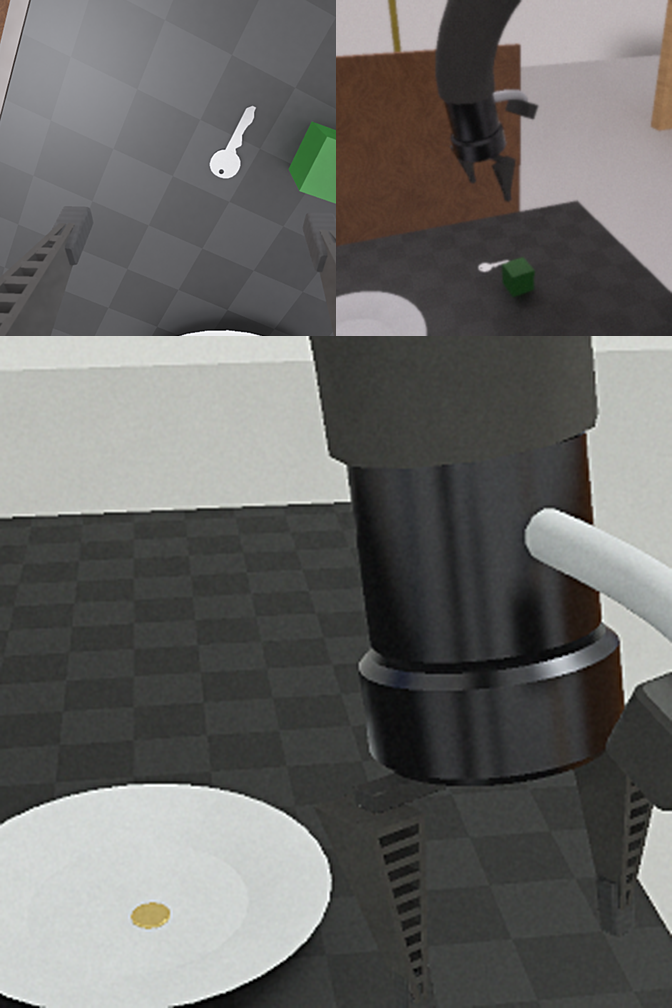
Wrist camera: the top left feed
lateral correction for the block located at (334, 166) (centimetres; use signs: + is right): 8
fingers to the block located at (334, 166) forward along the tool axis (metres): 0.09
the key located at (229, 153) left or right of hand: right
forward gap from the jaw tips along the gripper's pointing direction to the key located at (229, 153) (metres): 0.12
